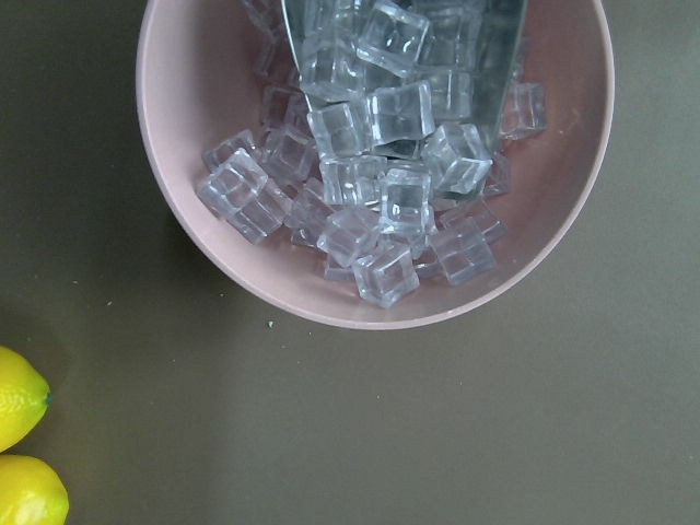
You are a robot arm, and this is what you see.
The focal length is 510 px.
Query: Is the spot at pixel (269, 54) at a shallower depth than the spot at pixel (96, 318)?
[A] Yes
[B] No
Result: [A] Yes
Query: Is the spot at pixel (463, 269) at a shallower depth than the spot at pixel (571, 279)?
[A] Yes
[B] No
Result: [A] Yes
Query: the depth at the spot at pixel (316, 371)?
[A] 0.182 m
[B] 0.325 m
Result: [B] 0.325 m
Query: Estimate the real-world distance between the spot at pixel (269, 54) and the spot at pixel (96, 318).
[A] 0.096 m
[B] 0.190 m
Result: [B] 0.190 m
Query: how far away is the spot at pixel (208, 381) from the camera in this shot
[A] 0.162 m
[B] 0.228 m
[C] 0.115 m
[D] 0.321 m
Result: [D] 0.321 m
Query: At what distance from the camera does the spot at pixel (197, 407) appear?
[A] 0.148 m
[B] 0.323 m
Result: [B] 0.323 m
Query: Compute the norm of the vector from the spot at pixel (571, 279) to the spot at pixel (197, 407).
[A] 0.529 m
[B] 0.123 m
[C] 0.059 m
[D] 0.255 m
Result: [D] 0.255 m
